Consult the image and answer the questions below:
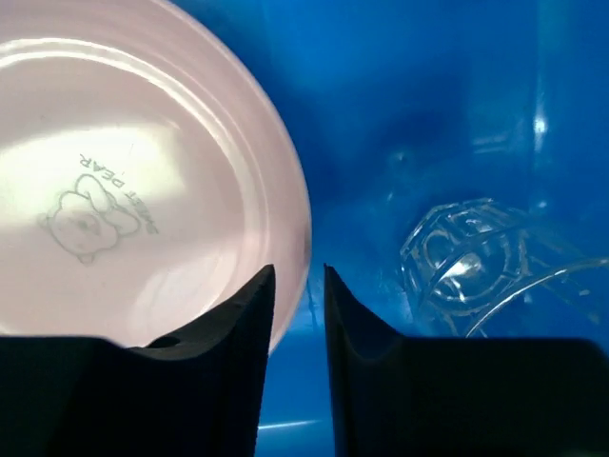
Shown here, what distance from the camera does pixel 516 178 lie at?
0.564 feet

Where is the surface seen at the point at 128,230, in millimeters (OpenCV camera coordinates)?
(-84, 2, 169)

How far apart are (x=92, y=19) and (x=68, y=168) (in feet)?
0.200

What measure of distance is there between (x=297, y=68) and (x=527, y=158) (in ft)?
0.364

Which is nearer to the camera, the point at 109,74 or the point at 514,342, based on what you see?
the point at 514,342

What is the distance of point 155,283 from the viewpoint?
0.178 m

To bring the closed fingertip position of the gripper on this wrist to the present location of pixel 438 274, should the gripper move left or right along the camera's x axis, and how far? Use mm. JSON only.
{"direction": "right", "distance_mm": 69}

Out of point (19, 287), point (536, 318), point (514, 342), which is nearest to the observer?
point (514, 342)

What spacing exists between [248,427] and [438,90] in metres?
0.146

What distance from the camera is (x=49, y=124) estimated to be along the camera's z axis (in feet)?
0.499

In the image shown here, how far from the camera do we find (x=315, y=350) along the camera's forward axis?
0.675 feet

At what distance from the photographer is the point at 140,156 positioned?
15.9cm

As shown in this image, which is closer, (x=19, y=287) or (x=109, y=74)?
(x=109, y=74)

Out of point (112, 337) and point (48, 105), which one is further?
point (112, 337)

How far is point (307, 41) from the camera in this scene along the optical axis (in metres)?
0.154

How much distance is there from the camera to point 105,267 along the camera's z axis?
17.4 centimetres

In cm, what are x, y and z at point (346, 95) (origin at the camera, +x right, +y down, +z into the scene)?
(1.5, -5.6, 16.1)

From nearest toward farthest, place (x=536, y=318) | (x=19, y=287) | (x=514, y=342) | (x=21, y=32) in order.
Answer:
(x=514, y=342) → (x=21, y=32) → (x=19, y=287) → (x=536, y=318)

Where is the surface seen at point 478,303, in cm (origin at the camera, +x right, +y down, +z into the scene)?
(8.6, 4.0, 19.3)

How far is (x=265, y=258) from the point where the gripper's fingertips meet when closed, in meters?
0.032

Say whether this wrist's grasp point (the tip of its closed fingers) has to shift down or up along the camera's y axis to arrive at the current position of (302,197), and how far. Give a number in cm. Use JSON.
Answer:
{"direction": "up", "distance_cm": 3.2}

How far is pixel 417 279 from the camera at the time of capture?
19.0cm

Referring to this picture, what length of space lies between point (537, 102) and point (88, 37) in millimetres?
186

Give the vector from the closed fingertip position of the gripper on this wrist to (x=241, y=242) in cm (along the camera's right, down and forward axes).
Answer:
(-2.8, -1.1, 2.5)

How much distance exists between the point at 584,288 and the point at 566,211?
0.044 meters

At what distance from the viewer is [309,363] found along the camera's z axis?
8.22 inches

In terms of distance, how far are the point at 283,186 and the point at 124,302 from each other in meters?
0.096
